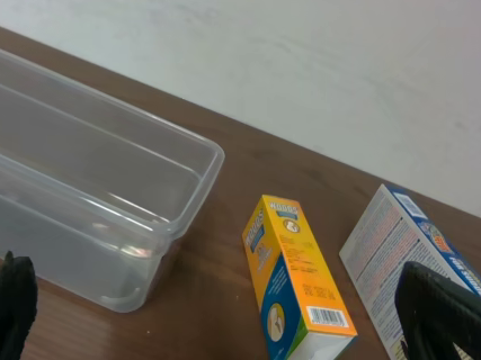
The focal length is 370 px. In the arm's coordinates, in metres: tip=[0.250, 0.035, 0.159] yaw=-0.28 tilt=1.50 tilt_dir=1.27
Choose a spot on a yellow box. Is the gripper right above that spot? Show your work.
Yellow box: pixel (297, 276)
Going straight down, the gripper lands: below the image
Offset right in the image ≈ 0.095 m
Offset up in the image ≈ 0.130 m
Image right, in the arm's axes = (cos(yaw), sin(yaw)) = (cos(-0.28), sin(-0.28)) = (0.961, -0.276)
Image up, in the arm's axes = (-sin(yaw), cos(yaw)) = (0.276, 0.961)
Move = offset right × image right + offset up × image up = 0.095 × (0.961, -0.276) + 0.130 × (0.276, 0.961) = (0.127, 0.099) m
Target = tip + move = (0.250, 0.035) + (0.127, 0.099) = (0.377, 0.134) m
Length of the move = √(0.127² + 0.099²) = 0.161 m
Lined up (within 0.02 m)? 0.161 ≥ 0.02, so no
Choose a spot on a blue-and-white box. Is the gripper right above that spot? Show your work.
Blue-and-white box: pixel (384, 244)
Going straight down, the gripper lands: below the image
Offset right in the image ≈ 0.191 m
Offset up in the image ≈ 0.190 m
Image right, in the arm's axes = (cos(yaw), sin(yaw)) = (cos(-0.28), sin(-0.28)) = (0.961, -0.276)
Image up, in the arm's axes = (-sin(yaw), cos(yaw)) = (0.276, 0.961)
Move = offset right × image right + offset up × image up = 0.191 × (0.961, -0.276) + 0.190 × (0.276, 0.961) = (0.236, 0.130) m
Target = tip + move = (0.250, 0.035) + (0.236, 0.130) = (0.486, 0.165) m
Length of the move = √(0.236² + 0.130²) = 0.269 m
Lined up (within 0.02 m)? 0.269 ≥ 0.02, so no
